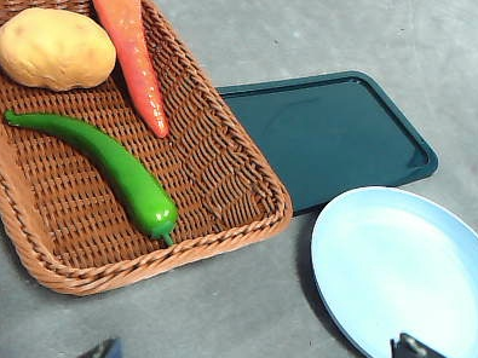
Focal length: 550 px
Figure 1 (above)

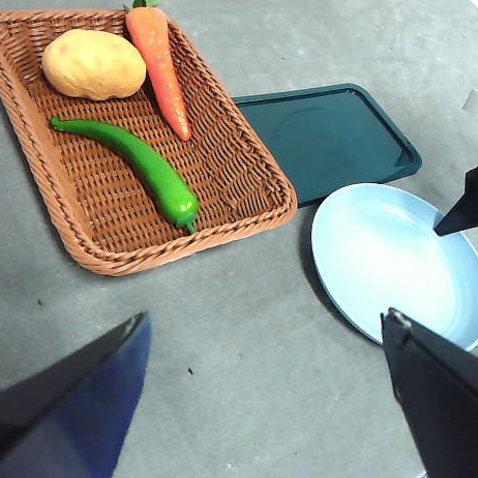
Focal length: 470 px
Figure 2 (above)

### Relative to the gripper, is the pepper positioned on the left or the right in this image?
Left.

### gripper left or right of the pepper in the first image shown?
Right.

